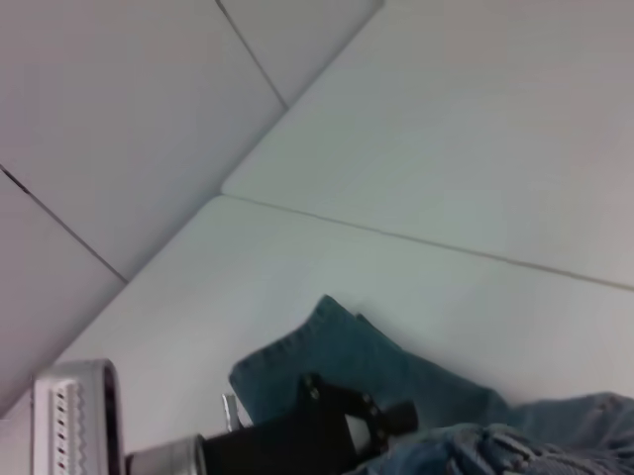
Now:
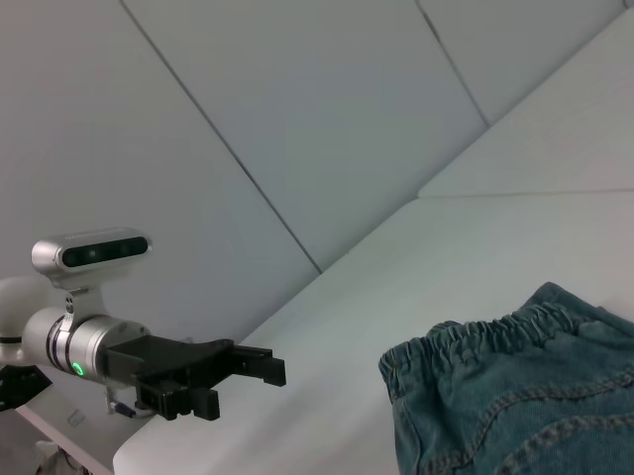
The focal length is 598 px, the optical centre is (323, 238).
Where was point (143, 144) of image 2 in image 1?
out of view
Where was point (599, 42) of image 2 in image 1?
[387, 15]
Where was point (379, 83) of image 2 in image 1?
[170, 73]
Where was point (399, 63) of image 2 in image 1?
[190, 49]
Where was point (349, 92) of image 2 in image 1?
[136, 86]
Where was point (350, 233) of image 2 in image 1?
[154, 236]
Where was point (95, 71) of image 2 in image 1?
out of view
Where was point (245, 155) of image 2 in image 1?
[19, 173]
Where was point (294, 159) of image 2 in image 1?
[81, 169]
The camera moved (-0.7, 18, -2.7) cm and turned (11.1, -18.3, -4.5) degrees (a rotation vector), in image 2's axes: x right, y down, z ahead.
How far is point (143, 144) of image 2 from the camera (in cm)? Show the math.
Match in image 1: out of view, so can't triangulate
Depth by eye ≈ 83.1 cm
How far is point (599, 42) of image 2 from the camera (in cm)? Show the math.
Match in image 1: (387, 15)
Lens distortion: small
With the camera's turn undone = (387, 15) rotated by (-11.1, 18.3, 4.5) degrees = (600, 140)
Parallax in y = 140 - 42 = 98 px
Pixels from centre = 140 - 238 = -98 px
Depth = (focal length · move down - pixels from centre · move ahead) / parallax = (598 · 18 - (-98) · (-2.7)) / 98 = (10764 - 264.6) / 98 = 10499.4 / 98 = 107.1 cm
